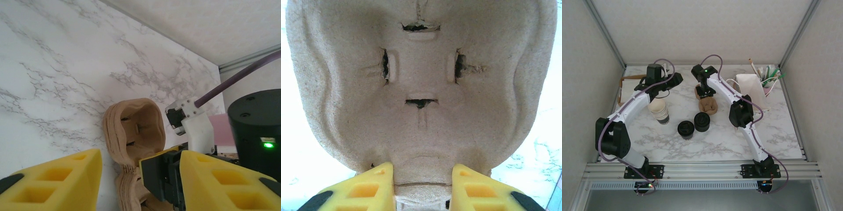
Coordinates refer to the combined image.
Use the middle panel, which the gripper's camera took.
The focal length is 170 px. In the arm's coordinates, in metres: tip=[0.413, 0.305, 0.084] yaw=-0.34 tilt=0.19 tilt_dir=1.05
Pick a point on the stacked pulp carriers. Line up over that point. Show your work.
Stacked pulp carriers: at (421, 88)
Going straight down, the gripper lands at: (422, 173)
Gap right in the picture ~ 0.000 m
Gap up in the picture ~ 0.042 m
Picture right, in the arm's axes = (cos(yaw), sin(yaw)) = (cos(-0.34), sin(-0.34)) = (0.943, -0.333)
Picture up, in the arm's axes = (-sin(yaw), cos(yaw)) = (0.333, 0.943)
Move = gap right * picture right + gap up * picture up = 0.000 * (0.943, -0.333) + 0.042 * (0.333, 0.943) = (0.014, 0.040) m
Goal = tip + move = (0.413, 0.305) + (0.014, 0.040) = (0.427, 0.345) m
Length of the move = sqrt(0.014**2 + 0.040**2) = 0.042 m
Lined up before the move (within 0.02 m)? 0.042 >= 0.02, so no
